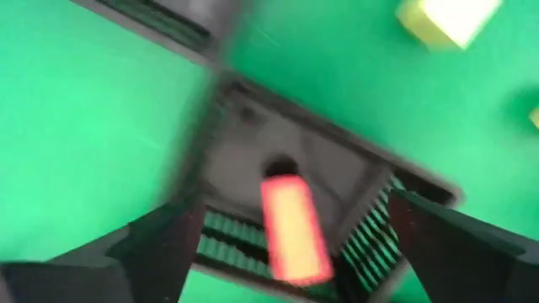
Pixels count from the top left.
<question>how much to nudge the hand left or right for the yellow cube at <446, 22>
A) right 95 mm B) left 95 mm</question>
<answer>A</answer>
<question>The yellow cube at <446, 22>: how far in front of the fingers, along the direction the hand points?
A) 85 mm B) 168 mm</question>
<answer>A</answer>
<question>Is the yellow cube at <446, 22> higher or lower than the gripper's aim point in the wrist camera, and by what distance?
A) up 75 mm B) down 75 mm</question>
<answer>A</answer>
